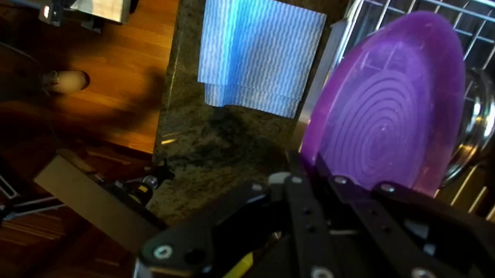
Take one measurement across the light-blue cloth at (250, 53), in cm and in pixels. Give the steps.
Real span ≈ 16.5 cm
Endpoints: (201, 46), (311, 63)
Span in pixels = √((311 − 201)² + (63 − 46)²) = 111 px
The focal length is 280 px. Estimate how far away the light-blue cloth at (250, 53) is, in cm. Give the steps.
Distance from the camera = focal length × real span ÷ span in pixels = 280 × 16.5 ÷ 111 = 41.6 cm
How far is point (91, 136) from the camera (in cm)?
149.1
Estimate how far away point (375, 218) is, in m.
0.094
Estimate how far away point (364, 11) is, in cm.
36.2
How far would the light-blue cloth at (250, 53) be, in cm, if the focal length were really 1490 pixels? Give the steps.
Distance from the camera = focal length × real span ÷ span in pixels = 1490 × 16.5 ÷ 111 = 221.5 cm
